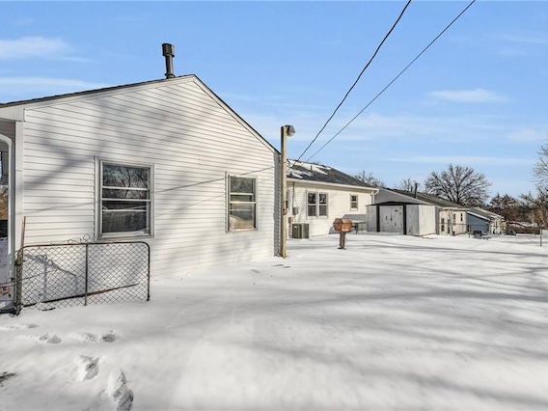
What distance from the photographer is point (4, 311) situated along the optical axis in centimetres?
474

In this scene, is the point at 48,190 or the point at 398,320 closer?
the point at 398,320

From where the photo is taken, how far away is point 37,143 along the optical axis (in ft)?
17.2

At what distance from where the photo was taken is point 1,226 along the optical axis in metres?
15.0

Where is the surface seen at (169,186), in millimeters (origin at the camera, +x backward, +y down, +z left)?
(-7008, -426, 2362)

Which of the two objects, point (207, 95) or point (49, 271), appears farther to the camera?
point (207, 95)

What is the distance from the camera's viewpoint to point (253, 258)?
9.08m

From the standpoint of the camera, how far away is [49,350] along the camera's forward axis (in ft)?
11.3

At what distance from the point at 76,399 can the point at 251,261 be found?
6342 mm

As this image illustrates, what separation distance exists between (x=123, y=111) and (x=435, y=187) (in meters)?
55.9

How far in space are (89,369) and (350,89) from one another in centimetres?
765

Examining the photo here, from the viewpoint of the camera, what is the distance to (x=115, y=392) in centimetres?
270

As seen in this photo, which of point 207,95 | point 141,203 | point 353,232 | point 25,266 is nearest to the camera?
point 25,266

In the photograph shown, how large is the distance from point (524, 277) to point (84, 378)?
866 cm

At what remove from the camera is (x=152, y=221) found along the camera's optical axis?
6.68 meters

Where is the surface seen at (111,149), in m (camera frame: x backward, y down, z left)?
(-6.13, -1.11, 3.20)

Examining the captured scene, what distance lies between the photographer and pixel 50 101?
5380 millimetres

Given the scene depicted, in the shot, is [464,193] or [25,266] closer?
[25,266]

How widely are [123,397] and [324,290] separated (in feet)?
12.4

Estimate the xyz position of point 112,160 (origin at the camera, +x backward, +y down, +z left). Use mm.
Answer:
(-6137, -885, 3184)

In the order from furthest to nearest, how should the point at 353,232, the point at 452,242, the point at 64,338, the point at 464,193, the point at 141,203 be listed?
1. the point at 464,193
2. the point at 353,232
3. the point at 452,242
4. the point at 141,203
5. the point at 64,338

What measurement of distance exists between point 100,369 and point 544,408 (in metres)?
3.95

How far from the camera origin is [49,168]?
211 inches
